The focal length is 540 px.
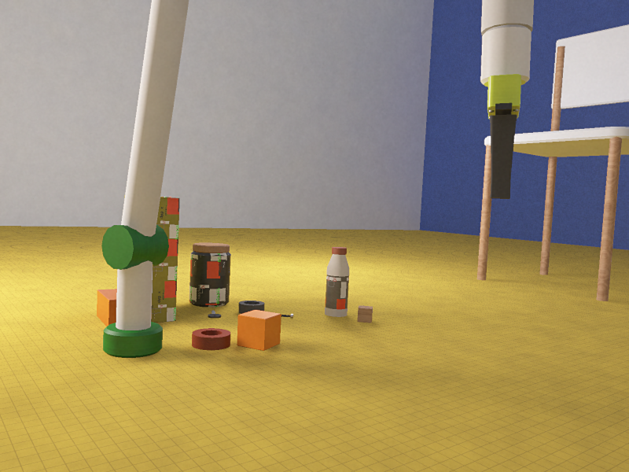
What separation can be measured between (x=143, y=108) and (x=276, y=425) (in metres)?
0.441

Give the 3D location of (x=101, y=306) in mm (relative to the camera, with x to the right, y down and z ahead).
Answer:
(-372, 123, 933)

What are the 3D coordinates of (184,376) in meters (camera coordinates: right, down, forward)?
(-0.163, 0.176, 0.670)

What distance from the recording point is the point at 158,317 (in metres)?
0.943

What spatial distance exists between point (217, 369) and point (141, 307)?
0.471 ft

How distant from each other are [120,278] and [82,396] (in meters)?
0.194

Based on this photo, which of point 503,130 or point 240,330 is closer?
point 503,130

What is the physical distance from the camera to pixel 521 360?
0.817 m

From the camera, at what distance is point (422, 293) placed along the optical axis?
139.8cm

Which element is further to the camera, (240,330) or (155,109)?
(240,330)

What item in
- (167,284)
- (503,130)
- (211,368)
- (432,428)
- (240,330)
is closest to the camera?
(503,130)

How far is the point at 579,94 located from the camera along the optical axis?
1.866 m

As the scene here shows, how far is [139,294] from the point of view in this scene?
74.4 centimetres

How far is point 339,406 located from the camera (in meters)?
0.597

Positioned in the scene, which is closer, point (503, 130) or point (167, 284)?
point (503, 130)

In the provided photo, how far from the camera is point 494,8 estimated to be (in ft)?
1.639

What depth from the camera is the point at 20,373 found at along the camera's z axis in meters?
0.652

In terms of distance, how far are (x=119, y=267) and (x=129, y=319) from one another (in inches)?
2.93

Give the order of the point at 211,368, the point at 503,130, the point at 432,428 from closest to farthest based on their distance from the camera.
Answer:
the point at 503,130 → the point at 432,428 → the point at 211,368

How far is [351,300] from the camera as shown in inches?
49.44

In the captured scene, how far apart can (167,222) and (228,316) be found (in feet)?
0.707

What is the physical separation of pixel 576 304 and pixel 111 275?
1.215 metres

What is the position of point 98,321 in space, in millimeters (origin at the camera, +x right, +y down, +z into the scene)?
(-375, 148, 931)
